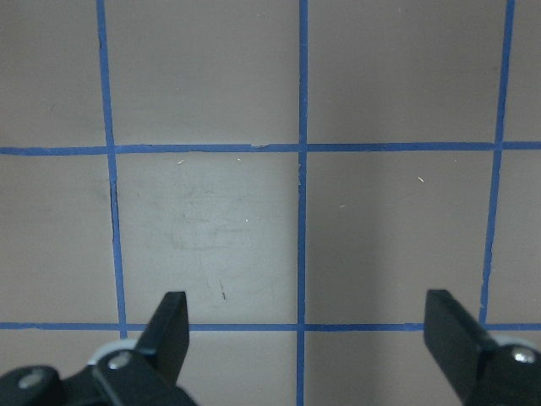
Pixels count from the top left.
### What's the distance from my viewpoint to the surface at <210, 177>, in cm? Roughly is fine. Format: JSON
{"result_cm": 50}

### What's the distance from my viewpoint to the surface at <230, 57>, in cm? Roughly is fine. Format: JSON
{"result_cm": 47}

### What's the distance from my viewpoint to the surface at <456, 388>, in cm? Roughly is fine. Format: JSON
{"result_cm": 12}

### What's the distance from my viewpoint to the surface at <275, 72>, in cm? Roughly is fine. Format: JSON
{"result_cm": 48}

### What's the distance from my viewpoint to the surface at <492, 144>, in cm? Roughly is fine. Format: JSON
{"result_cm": 48}

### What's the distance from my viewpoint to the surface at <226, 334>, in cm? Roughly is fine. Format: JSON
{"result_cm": 53}

